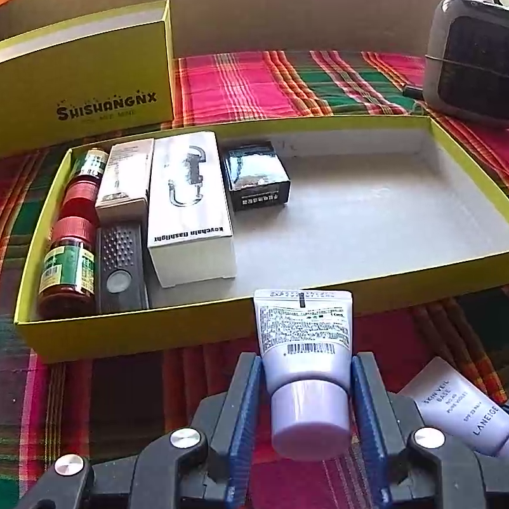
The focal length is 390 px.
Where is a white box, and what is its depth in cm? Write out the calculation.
Position in the image: (189, 212)
Opposite edges: (148, 215), (227, 202)
Size in the image = √((227 − 148)² + (215 − 202)²) = 80 px
Physical size ≈ 4.1 cm
Depth = focal length × physical size / size in the image = 390 × 4.1 / 80 = 20.0 cm
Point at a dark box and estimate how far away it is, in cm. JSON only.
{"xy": [252, 169], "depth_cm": 23.9}
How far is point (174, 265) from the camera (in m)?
0.183
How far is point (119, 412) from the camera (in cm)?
15.0
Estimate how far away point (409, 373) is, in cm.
17.6
